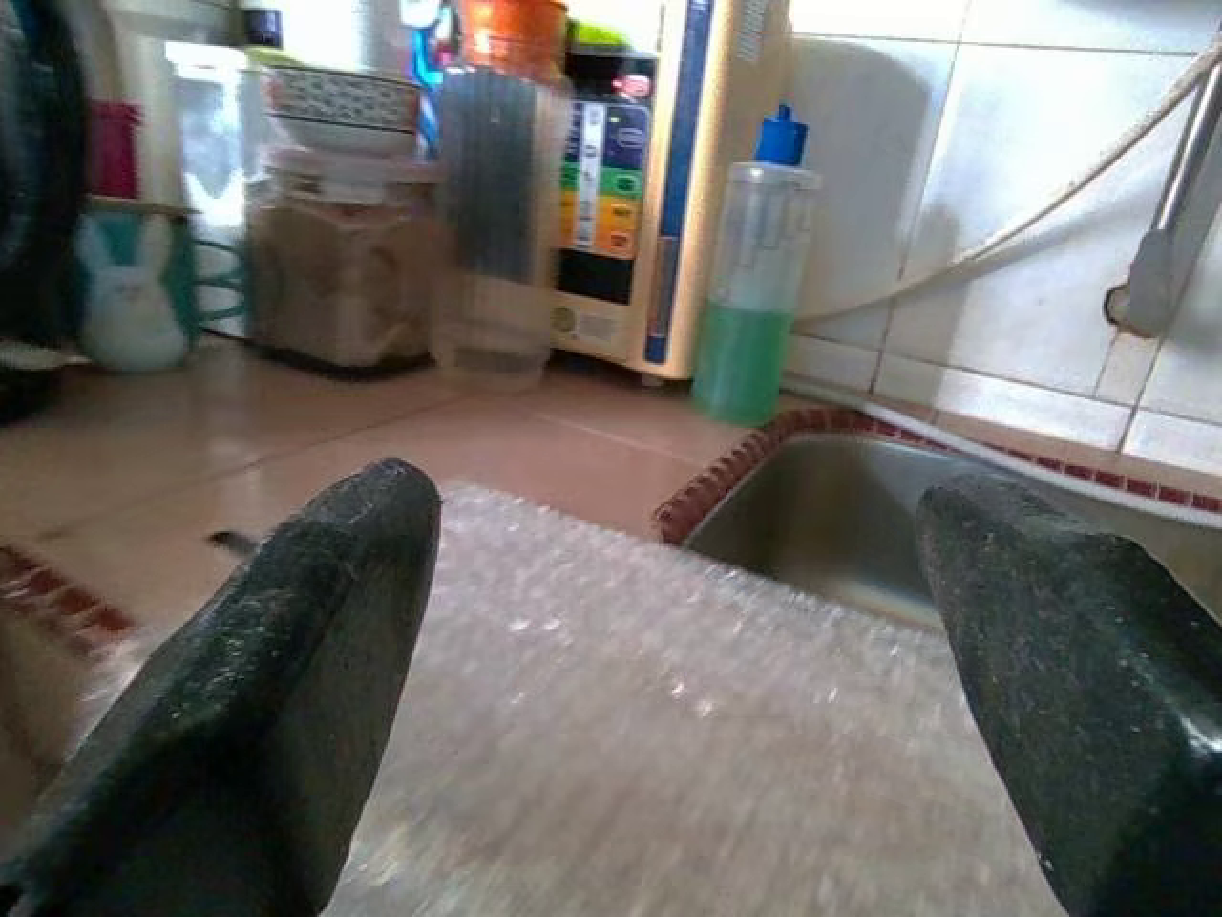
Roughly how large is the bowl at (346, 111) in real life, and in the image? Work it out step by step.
Physical size ≈ 9.5 cm
Opposite edges: (265, 102), (417, 119)
Size in pixels = √((417 − 265)² + (119 − 102)²) = 153 px
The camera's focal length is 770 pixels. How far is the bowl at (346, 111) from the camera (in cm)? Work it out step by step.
Depth = focal length × physical size ÷ size in pixels = 770 × 9.5 ÷ 153 = 47.8 cm
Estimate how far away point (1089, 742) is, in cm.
6.7
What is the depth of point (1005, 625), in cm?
8.1
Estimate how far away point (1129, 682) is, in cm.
6.2
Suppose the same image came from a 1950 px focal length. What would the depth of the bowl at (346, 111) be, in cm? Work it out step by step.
Depth = focal length × physical size ÷ size in pixels = 1950 × 9.5 ÷ 153 = 121.1 cm
